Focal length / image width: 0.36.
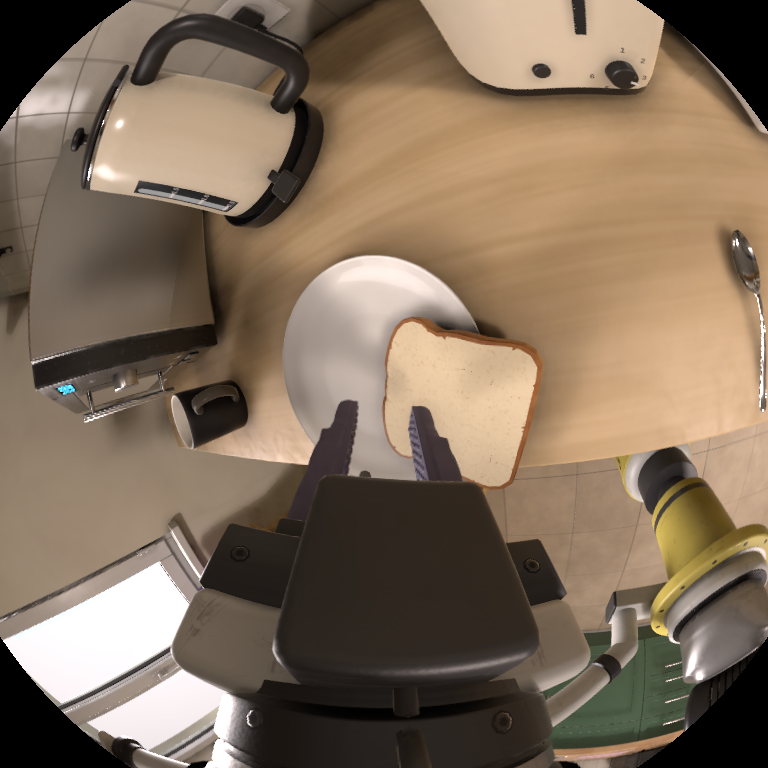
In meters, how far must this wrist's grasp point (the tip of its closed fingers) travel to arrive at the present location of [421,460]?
0.055

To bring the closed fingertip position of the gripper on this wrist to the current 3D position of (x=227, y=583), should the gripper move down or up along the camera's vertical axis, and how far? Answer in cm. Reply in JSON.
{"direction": "down", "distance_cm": 2.1}

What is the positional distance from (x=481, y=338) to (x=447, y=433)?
0.227 ft

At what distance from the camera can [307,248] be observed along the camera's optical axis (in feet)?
0.804

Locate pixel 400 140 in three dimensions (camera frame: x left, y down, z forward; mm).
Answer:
(-14, -206, 170)

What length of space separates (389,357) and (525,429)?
0.358ft

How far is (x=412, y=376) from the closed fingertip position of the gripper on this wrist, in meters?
0.044

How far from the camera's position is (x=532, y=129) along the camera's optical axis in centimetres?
11.9

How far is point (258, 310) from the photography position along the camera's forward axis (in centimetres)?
30.4

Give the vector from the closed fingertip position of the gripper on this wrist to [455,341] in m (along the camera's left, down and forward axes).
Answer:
(-0.044, -0.046, -0.001)

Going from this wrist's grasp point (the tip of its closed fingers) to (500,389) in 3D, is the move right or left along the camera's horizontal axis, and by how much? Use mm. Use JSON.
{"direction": "right", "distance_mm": 69}

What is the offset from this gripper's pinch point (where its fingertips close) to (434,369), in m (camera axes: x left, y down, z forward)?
(-0.034, -0.029, 0.016)

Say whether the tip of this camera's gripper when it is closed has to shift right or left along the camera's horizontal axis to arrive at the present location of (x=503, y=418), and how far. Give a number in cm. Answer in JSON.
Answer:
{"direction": "right", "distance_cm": 7.3}

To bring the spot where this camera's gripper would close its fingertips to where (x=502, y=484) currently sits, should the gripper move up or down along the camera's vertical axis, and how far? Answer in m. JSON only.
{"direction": "down", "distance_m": 0.047}

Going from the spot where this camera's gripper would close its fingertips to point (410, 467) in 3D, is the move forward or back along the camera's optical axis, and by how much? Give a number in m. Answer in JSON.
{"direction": "forward", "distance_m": 0.060}

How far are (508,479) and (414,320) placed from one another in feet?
0.409

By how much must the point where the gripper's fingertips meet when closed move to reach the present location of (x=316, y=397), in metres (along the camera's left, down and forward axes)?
(0.067, -0.006, 0.103)

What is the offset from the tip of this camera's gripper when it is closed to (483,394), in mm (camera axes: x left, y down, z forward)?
(-61, -13, -6)

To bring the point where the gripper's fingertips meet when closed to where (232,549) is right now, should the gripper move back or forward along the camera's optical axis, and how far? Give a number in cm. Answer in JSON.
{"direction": "back", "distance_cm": 12.0}

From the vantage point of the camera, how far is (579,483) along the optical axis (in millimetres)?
897
